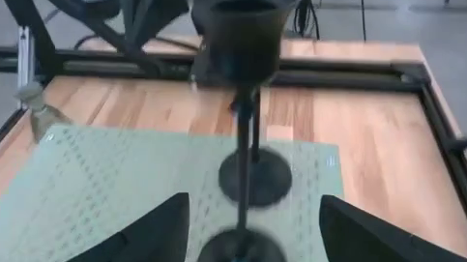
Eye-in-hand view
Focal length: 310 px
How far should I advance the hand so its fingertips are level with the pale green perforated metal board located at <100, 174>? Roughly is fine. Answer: About 18 centimeters.
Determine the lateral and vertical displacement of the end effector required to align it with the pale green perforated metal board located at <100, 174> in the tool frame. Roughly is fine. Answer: Left: 14 centimeters / down: 7 centimeters.
